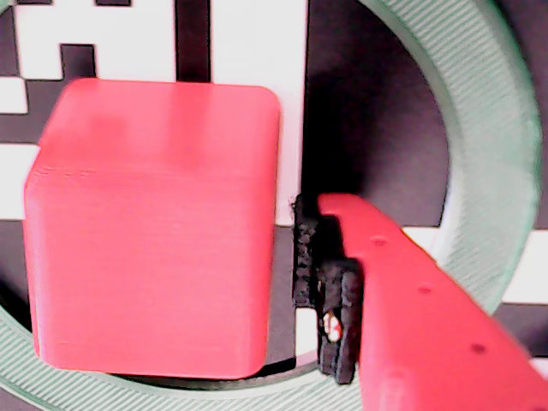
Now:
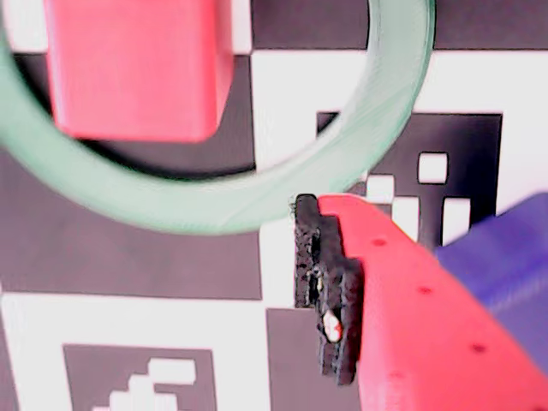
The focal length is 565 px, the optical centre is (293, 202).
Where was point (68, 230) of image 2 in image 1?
out of view
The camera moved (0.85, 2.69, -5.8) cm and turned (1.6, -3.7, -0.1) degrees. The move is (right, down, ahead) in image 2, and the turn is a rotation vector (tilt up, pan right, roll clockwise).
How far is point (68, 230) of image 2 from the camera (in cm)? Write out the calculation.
In image 1: out of view, so can't triangulate
Depth ≈ 13.0 cm
